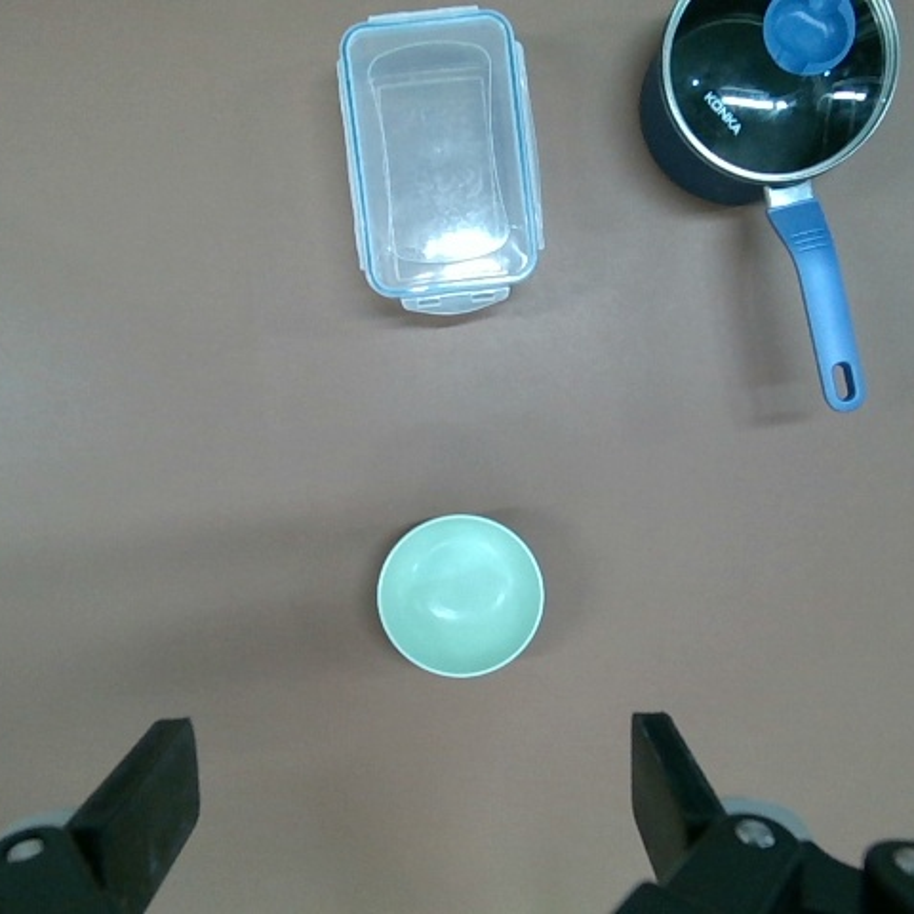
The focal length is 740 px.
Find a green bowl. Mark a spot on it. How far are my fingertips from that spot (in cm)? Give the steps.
Where the fingertips would meet: pixel (415, 728), depth ≈ 16.4 cm
Green bowl: pixel (461, 581), depth ≈ 64.0 cm
Forward = object depth - fingertip depth = 64.0 - 16.4 = 47.6 cm
Right of the fingertips ≈ 0.9 cm
Down from the fingertips ≈ 4.6 cm
Straight-line distance = √(forward² + right² + down²) = √(47.6² + 0.9² + 4.6²) = 47.8 cm
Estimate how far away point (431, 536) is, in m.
0.627
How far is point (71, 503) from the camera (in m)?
0.636
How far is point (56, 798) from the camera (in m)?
0.660
